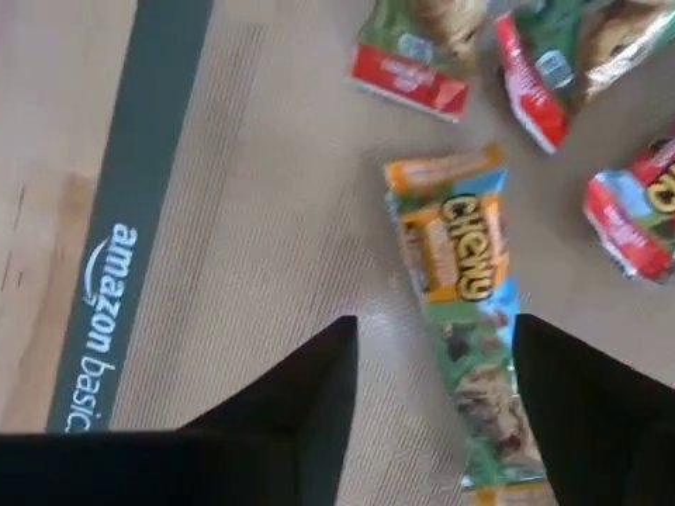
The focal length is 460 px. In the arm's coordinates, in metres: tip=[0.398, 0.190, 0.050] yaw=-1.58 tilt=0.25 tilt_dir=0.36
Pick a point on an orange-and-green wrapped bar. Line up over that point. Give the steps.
Orange-and-green wrapped bar: at (463, 304)
Going straight down, the gripper lands at: (434, 294)
Error right in the image ≈ 0.009 m
Error up in the image ≈ -0.002 m
Image right, in the arm's axes = (cos(yaw), sin(yaw)) = (cos(-1.58), sin(-1.58)) = (-0.009, -1.000)
Image up, in the arm's axes = (-sin(yaw), cos(yaw)) = (1.000, -0.009)
Move = error right × image right + error up × image up = 0.009 × (-0.009, -1.000) + (-0.002) × (1.000, -0.009) = (-0.002, -0.009) m
New position = tip + move = (0.398, 0.190) + (-0.002, -0.009) = (0.396, 0.181) m
Length of the move = √((-0.002)² + (-0.009)²) = 0.009 m
Lined up already (within 0.02 m)? 0.009 < 0.02, so yes
